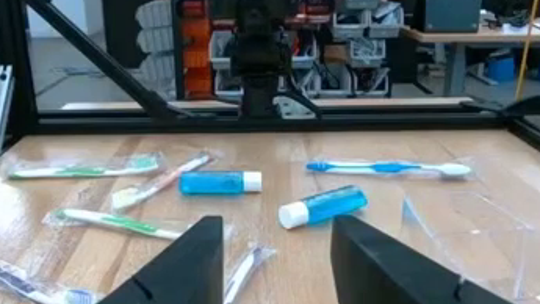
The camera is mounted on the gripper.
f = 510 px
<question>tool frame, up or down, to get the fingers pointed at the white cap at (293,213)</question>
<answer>down</answer>
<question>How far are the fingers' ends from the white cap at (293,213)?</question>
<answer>roughly 37.6 cm</answer>
